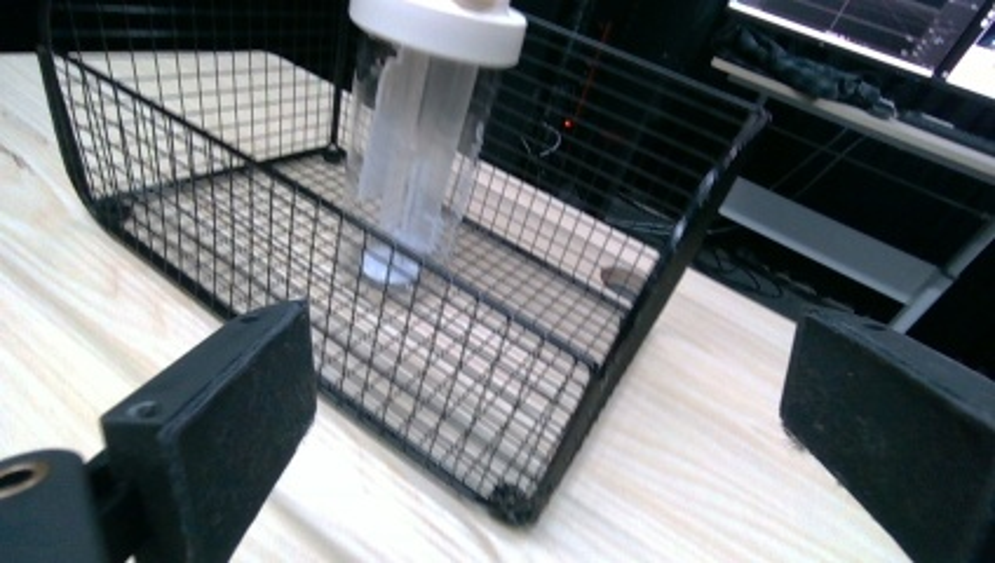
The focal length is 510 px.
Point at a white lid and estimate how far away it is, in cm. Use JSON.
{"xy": [470, 36], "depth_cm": 22.6}
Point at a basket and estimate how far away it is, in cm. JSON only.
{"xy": [543, 259], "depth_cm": 40.8}
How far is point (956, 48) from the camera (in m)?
1.435
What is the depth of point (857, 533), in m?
0.280
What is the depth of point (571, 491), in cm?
25.1
